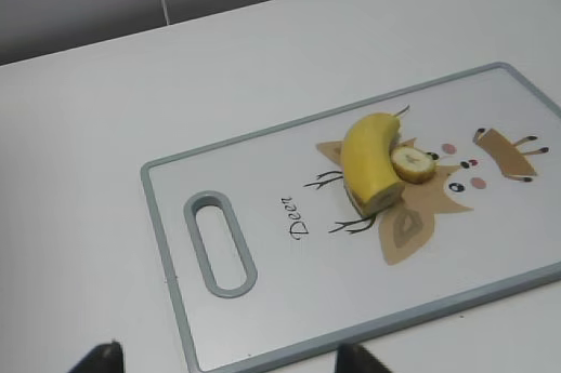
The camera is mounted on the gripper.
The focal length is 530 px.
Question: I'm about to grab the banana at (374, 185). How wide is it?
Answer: 3.5 cm.

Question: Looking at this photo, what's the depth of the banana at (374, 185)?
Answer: 38.6 cm.

